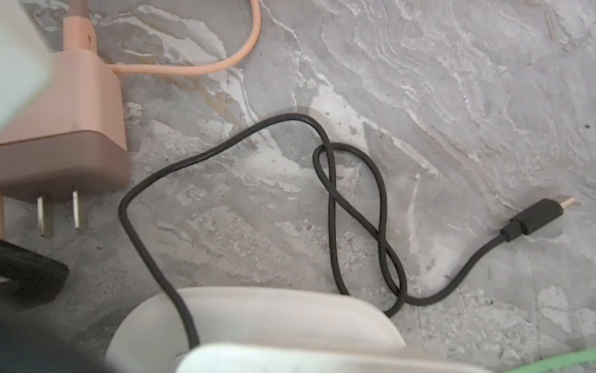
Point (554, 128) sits 15.8 cm from the camera.
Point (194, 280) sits 15.2 cm from the camera.
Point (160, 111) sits 16.9 cm from the camera.
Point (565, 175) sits 15.3 cm from the camera.
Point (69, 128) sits 14.1 cm from the camera.
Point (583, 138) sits 15.6 cm from the camera.
